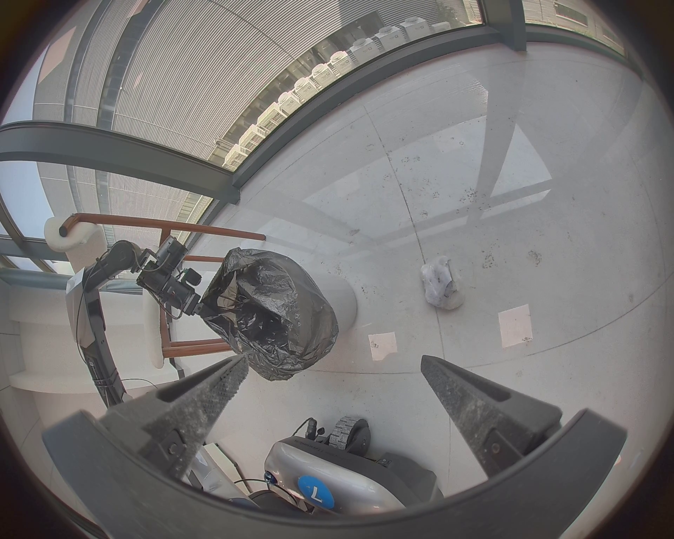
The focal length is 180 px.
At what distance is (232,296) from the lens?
369 millimetres

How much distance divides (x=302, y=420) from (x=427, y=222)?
2.670 ft

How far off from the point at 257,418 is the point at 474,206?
1269mm

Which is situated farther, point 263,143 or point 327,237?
point 263,143

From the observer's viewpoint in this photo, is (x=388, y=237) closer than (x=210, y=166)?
Yes

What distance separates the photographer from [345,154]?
1.786 feet

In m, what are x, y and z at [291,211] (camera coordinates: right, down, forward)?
(-0.172, -0.231, 0.664)

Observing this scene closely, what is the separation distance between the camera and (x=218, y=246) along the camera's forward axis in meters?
1.046

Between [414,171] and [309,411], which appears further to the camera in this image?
[309,411]

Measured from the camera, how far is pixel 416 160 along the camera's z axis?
0.418 meters

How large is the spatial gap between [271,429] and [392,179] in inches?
46.30

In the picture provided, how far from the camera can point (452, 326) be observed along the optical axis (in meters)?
0.361

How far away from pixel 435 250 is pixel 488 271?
129mm

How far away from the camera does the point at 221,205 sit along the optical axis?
103.7cm

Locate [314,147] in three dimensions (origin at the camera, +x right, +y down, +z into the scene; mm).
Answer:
(-86, -487, 626)

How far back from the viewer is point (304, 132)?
66.7cm

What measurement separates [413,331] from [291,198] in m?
0.622

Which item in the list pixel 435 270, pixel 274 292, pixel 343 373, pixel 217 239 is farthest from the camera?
pixel 217 239

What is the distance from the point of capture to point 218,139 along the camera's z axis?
2.189 feet

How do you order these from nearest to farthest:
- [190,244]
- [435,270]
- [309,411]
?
[435,270] → [309,411] → [190,244]

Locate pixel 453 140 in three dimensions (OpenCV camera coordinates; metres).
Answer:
(0.306, -0.345, 0.363)

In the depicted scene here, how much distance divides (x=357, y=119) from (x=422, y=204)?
0.410 m

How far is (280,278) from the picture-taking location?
30.3 cm
